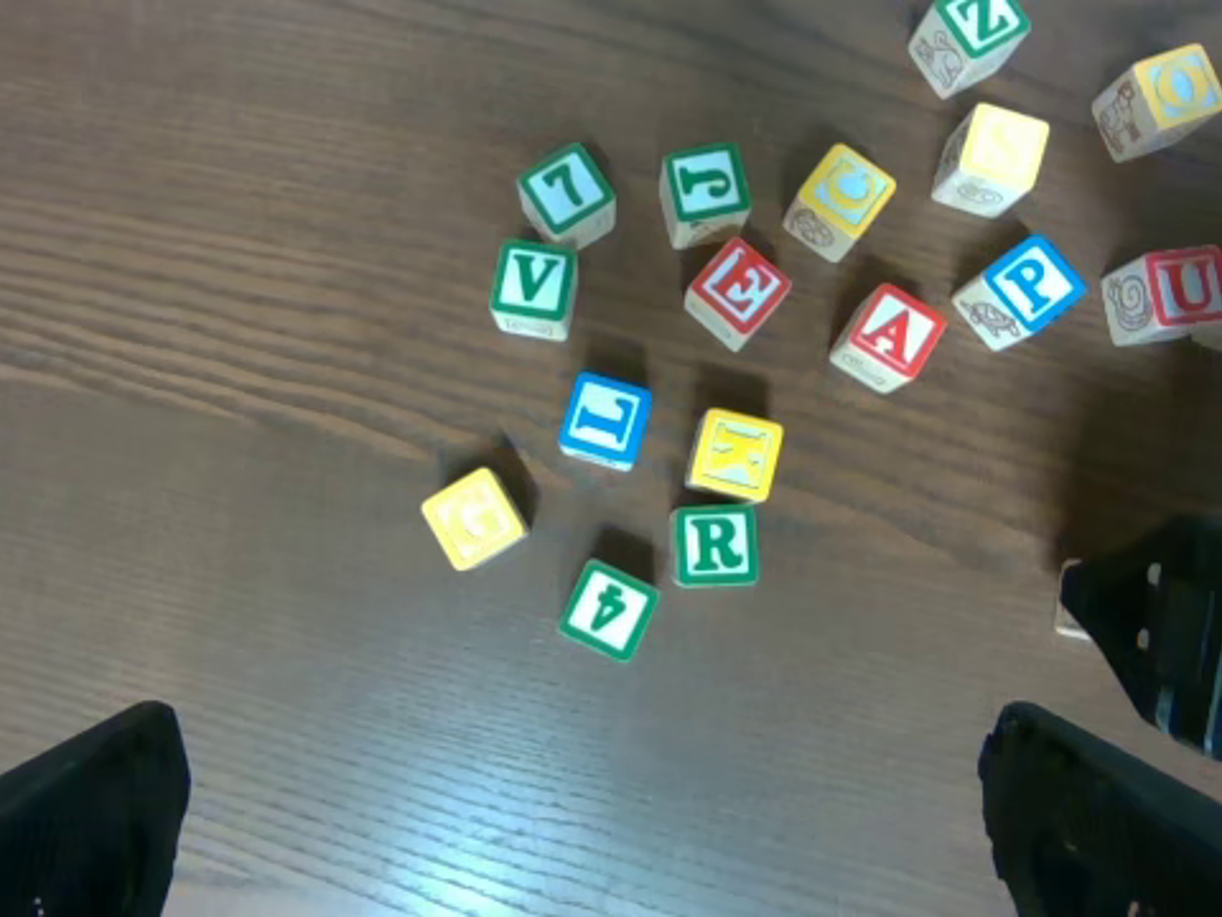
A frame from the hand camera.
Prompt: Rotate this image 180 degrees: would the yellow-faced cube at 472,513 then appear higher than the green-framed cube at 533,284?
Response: Yes

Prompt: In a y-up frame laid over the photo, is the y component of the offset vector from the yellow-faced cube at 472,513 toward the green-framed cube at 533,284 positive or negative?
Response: Positive

